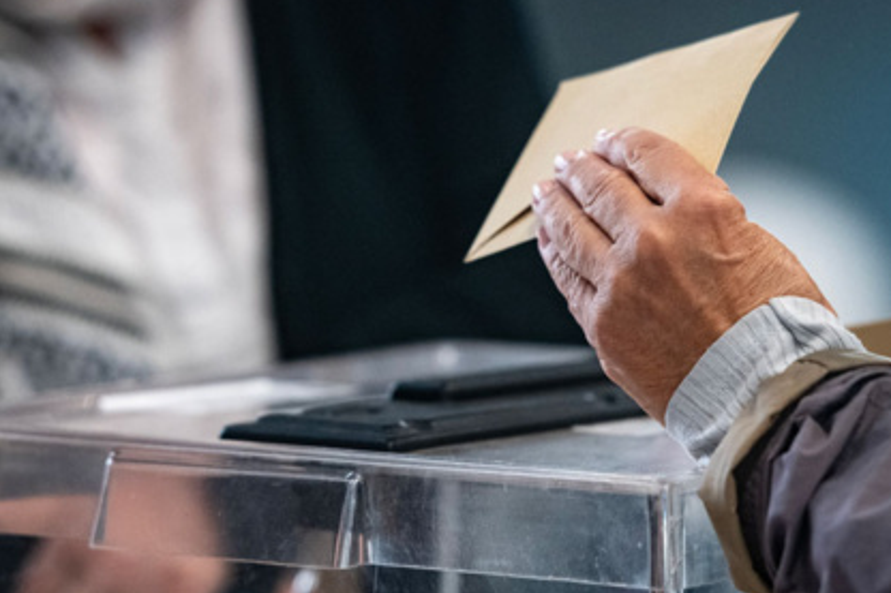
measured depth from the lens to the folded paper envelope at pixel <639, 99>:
887 millimetres
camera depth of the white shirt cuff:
805 millimetres
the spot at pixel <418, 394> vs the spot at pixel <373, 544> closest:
the spot at pixel <373, 544>
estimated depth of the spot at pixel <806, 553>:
768 millimetres
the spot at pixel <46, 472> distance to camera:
992 millimetres
